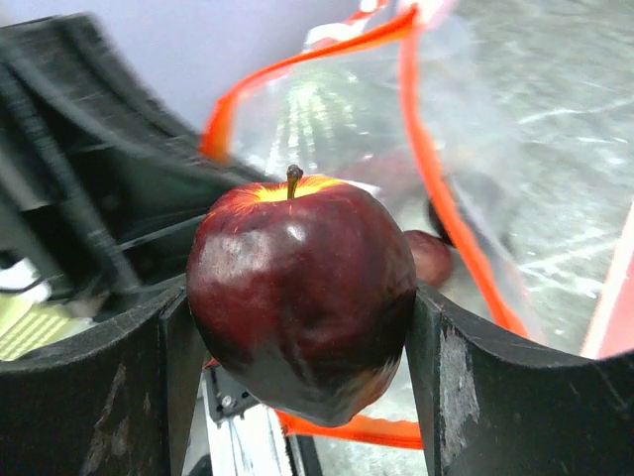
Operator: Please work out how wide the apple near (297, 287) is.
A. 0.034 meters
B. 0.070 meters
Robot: B
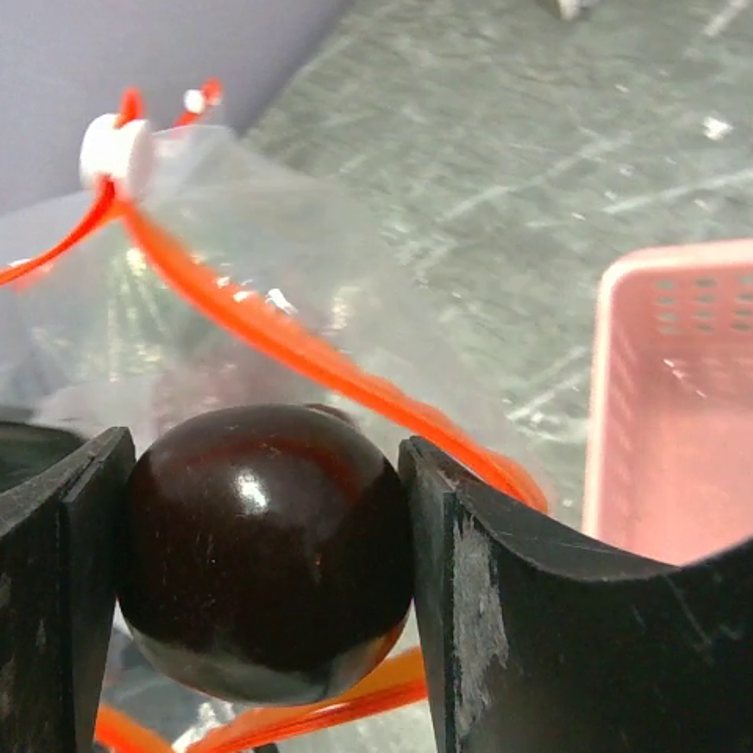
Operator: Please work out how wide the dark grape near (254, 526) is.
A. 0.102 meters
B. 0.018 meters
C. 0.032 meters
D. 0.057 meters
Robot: D
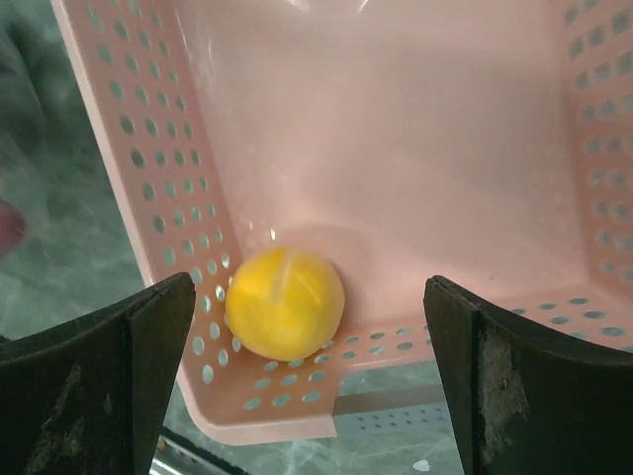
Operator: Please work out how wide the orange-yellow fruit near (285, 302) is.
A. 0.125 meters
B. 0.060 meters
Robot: B
